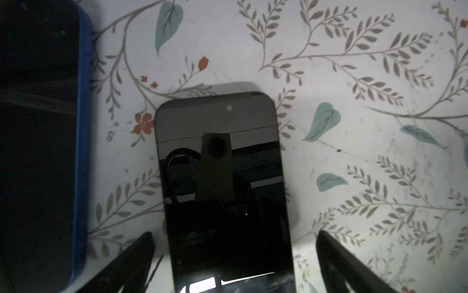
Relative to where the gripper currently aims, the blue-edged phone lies 9.8 centimeters to the left and 9.8 centimeters up.
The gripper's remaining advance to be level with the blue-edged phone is 3.9 centimeters.
